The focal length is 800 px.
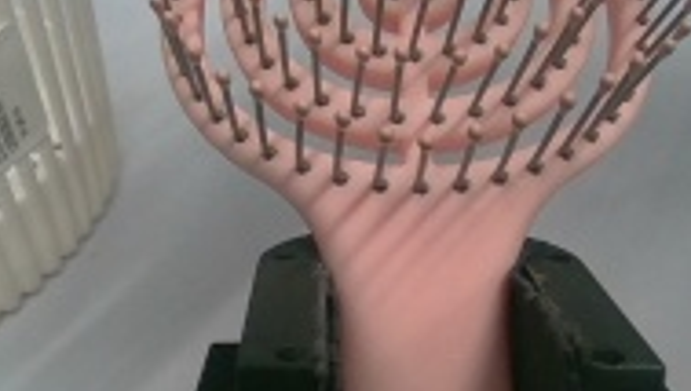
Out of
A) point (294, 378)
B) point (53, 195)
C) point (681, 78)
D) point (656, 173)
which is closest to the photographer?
point (294, 378)

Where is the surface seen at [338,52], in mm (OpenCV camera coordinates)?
(-1, -16, 91)

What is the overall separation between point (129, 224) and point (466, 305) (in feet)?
0.540

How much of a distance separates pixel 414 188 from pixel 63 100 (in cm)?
13.6

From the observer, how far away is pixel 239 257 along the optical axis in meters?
0.227

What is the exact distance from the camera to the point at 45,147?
0.195m

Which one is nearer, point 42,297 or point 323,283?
point 323,283

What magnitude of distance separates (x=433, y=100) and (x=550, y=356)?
0.104ft

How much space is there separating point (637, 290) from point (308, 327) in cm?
16.0

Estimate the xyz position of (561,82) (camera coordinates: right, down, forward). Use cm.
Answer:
(2.5, -1.3, 9.2)

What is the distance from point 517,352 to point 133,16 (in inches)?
10.67

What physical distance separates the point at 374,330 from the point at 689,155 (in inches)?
7.97

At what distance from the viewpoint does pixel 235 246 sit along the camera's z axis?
230mm

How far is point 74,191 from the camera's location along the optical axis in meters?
0.215

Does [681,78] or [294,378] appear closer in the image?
[294,378]

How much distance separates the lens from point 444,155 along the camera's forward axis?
0.094 m

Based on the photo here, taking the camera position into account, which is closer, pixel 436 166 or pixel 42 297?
pixel 436 166

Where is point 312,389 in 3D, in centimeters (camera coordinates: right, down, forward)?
(-0.3, 1.9, 7.5)

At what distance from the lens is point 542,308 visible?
0.279 feet

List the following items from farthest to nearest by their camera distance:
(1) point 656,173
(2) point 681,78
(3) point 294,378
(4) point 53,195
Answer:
1. (2) point 681,78
2. (1) point 656,173
3. (4) point 53,195
4. (3) point 294,378

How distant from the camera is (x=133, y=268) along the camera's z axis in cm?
22.4

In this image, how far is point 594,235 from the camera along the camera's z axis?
23.4 centimetres

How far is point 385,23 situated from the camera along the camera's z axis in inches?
3.70
